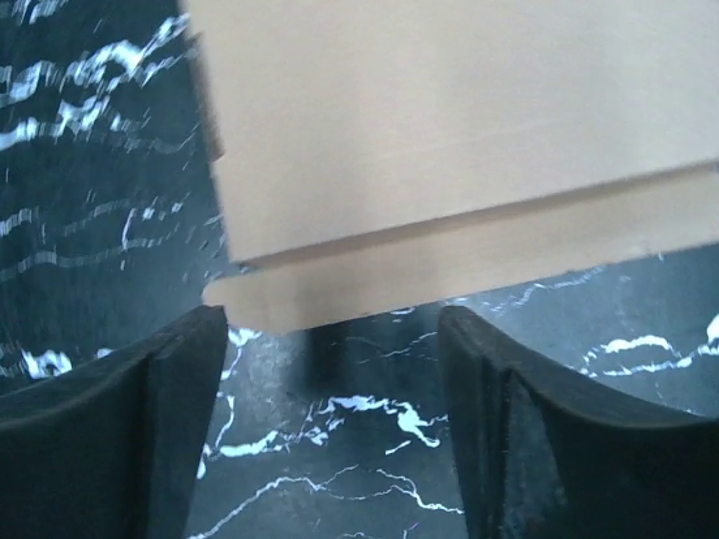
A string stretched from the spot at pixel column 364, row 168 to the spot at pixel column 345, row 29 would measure 0.05 meters.
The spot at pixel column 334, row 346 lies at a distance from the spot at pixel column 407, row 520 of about 0.08 meters.
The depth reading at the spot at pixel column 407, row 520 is 0.22 meters.
